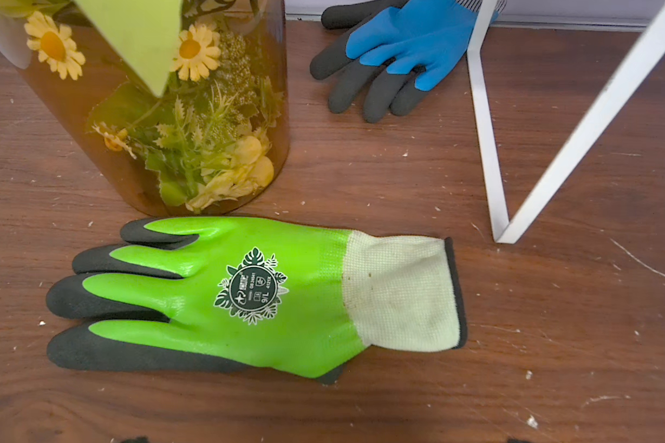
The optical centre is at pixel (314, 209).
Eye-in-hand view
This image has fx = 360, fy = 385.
What is the position of the green glove in centimetres, measured from the camera along the axes x right, y down, z forward?
[-5.2, 3.2, 21.5]

from the fingertips to the vase, what's the x, y, z offset in centimetres? axes are x right, y down, z forward.
[-7.4, -9.6, 11.5]

